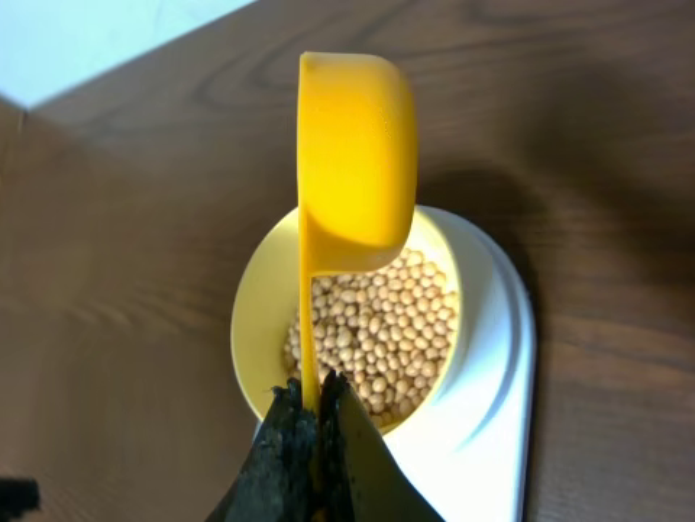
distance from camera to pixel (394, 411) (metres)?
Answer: ~0.223 metres.
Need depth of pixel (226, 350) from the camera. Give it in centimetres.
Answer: ~35.4 centimetres.
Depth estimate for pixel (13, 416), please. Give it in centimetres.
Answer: ~49.1 centimetres.
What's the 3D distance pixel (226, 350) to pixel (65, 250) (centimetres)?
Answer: ~32.6 centimetres.
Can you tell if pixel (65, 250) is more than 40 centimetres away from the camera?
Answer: Yes.
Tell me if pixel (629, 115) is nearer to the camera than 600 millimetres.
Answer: Yes.
